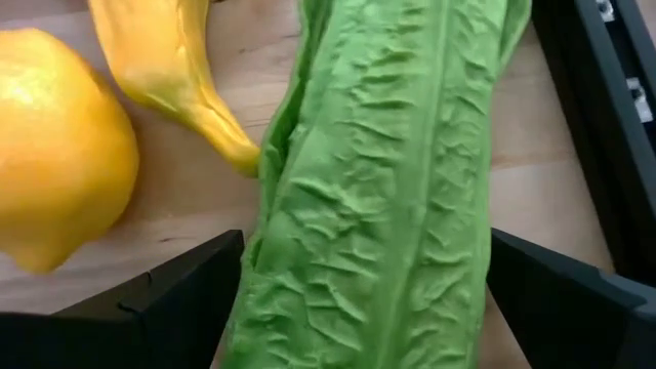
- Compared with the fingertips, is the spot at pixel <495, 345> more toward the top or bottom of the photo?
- bottom
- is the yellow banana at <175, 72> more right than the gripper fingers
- no
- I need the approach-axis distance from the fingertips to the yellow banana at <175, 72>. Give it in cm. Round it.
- 1 cm
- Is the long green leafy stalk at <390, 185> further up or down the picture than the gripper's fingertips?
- up
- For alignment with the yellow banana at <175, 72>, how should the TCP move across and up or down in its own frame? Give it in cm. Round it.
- left by 6 cm; up by 5 cm
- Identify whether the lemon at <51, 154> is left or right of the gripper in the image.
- left
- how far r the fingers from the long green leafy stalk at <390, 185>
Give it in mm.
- 42 mm
